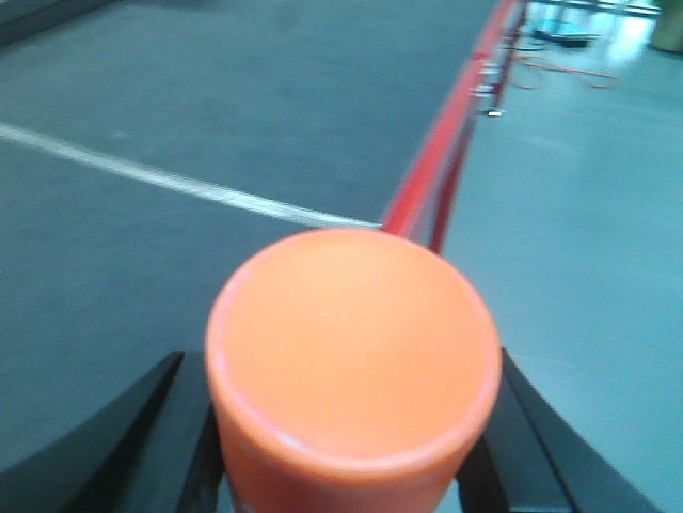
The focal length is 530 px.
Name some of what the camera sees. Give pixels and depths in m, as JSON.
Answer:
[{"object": "orange cylinder", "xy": [352, 354], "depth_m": 0.086}]

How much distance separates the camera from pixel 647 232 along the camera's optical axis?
6.117 ft

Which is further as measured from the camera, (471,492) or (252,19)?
(252,19)

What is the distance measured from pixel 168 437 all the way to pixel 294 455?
0.089 ft

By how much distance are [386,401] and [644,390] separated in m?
1.582

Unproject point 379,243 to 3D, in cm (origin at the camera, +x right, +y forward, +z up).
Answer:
(1.0, 10.6, -0.2)

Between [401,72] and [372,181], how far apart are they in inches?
14.70

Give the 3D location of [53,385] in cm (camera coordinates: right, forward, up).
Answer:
(-25.1, 48.4, -13.9)

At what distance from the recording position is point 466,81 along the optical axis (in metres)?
0.997

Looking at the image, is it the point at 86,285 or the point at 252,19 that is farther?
the point at 252,19

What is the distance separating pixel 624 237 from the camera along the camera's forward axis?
184.4 centimetres

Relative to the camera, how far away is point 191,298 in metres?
0.569

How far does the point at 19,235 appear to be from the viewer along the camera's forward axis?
0.652 m

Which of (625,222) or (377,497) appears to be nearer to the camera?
(377,497)

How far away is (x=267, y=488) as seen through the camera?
0.081 metres

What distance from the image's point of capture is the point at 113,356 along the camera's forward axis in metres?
0.507

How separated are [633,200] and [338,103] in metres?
1.564

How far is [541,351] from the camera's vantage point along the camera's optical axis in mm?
1472
